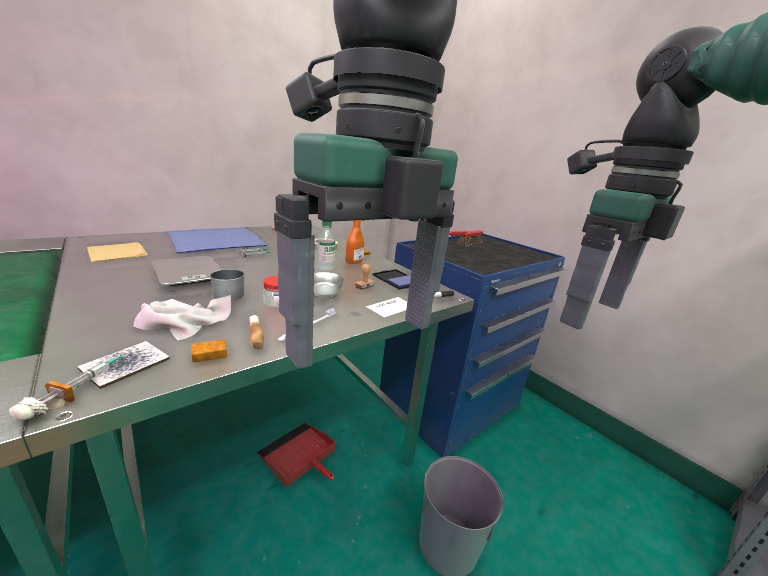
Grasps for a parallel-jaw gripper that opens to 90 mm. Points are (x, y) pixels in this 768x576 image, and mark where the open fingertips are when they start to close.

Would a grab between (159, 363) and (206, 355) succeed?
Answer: No

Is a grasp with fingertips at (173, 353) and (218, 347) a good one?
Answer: No

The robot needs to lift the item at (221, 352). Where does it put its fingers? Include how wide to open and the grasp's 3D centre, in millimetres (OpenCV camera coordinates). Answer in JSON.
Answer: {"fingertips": [[184, 357], [235, 351]], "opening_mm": 89, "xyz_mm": [-340, 130, 649]}

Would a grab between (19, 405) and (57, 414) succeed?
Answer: Yes

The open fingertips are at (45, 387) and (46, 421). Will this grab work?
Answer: Yes

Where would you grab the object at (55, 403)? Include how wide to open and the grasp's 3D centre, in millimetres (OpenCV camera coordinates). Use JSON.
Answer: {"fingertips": [[40, 389], [47, 420]], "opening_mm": 86, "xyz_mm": [-508, 173, 494]}

